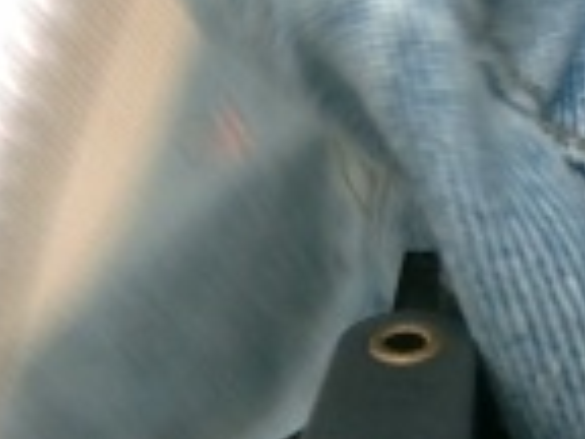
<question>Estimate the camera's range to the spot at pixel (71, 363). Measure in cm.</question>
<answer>20.1</answer>
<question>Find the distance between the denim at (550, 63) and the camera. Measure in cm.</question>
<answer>8.2</answer>
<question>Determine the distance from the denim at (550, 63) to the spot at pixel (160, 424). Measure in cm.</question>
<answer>13.1</answer>
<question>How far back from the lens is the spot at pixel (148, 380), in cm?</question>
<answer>19.1</answer>
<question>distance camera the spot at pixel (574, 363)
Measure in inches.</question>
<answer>2.6</answer>
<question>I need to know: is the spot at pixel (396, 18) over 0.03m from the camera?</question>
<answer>yes</answer>
